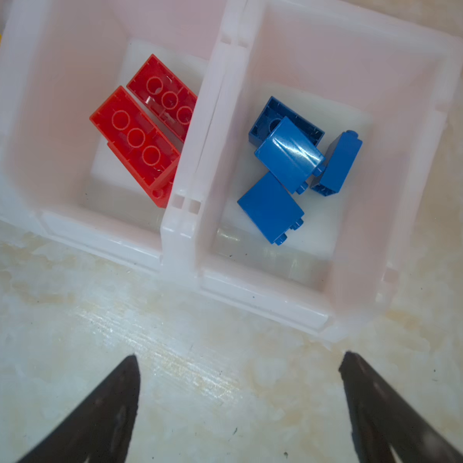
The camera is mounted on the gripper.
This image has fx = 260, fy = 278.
Along the camera's viewing axis, the red lego at (148, 155) is 18.1 cm out.
Pointing the fingers straight at the small blue brick at (266, 203) calls for a shift of 2.1 cm to the right and 1.6 cm up.
The horizontal and vertical correction to target the blue square plastic brick at (341, 153) is 7.4 cm to the right and 4.6 cm up.
Measured sideways from the fingers, the position of the red lego at (148, 155) is 6.2 cm to the left.
The gripper's remaining advance to be level with the small blue brick at (266, 203) is 10.9 cm.
Moving straight along its axis, the tool tip reaches the level of the blue square plastic brick at (341, 153) after 12.2 cm.
